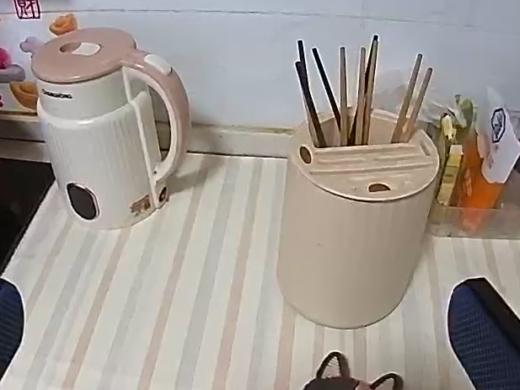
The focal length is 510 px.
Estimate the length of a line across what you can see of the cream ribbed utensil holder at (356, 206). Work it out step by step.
True size: about 14.0 cm
Edges: (282, 208), (425, 230)
Size in pixels = sqrt((425 - 282)^2 + (230 - 208)^2) = 145 px
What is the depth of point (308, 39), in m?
0.657
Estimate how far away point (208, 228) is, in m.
0.665
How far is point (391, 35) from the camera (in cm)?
63.1
